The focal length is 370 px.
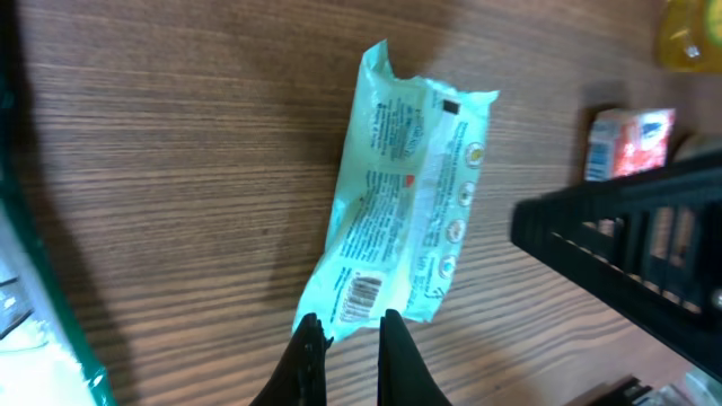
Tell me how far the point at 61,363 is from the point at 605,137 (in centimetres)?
30.2

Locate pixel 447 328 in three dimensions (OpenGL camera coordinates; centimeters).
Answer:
(5.5, -8.0, -23.5)

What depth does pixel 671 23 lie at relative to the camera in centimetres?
25.4

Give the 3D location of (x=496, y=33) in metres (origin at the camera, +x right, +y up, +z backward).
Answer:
(0.070, 0.089, -0.189)

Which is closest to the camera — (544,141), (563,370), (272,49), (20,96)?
(20,96)

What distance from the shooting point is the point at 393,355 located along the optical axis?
69 millimetres

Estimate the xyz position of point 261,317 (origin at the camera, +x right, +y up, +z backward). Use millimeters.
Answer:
(-46, -52, -168)

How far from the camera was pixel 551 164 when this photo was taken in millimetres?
240

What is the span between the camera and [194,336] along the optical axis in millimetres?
155

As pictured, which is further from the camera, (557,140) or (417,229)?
(557,140)

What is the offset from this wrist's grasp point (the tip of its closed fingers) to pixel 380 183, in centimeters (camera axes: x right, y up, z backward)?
(0.8, 4.2, -5.3)

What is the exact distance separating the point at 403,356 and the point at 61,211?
0.403 feet

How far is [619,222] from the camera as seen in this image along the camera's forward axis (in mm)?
123

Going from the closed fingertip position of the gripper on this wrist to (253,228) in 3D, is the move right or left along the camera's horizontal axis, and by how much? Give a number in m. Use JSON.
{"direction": "left", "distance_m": 0.045}

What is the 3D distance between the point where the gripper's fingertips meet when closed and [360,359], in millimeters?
25

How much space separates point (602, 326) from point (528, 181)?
8.40 inches

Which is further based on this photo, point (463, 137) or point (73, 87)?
point (463, 137)

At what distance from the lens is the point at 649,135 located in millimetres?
237

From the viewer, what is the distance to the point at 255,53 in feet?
0.45

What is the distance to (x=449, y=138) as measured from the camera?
164 mm

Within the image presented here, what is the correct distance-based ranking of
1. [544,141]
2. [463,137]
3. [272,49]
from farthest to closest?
[544,141] → [463,137] → [272,49]

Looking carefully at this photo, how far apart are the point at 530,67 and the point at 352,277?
157mm

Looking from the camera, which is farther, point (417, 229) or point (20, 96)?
point (417, 229)

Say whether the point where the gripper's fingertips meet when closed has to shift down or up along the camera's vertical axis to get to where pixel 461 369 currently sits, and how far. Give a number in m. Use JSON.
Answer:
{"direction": "down", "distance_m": 0.082}

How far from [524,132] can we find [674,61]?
0.15 meters

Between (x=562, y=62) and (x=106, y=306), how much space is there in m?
0.26

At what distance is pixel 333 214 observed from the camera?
0.16m
